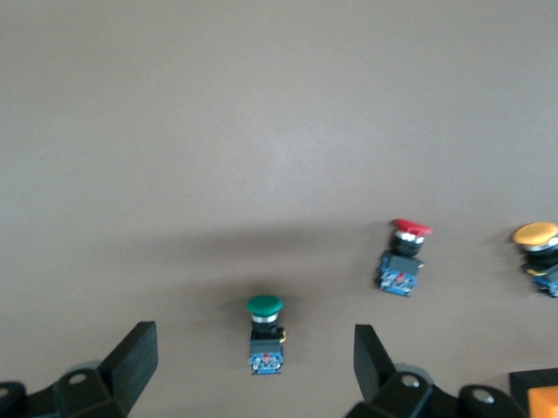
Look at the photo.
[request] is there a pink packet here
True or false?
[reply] False
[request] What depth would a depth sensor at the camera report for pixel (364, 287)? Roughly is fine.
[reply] The depth is 0.38 metres.
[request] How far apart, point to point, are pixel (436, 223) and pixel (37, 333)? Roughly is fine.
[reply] Around 0.47 metres, point to point.
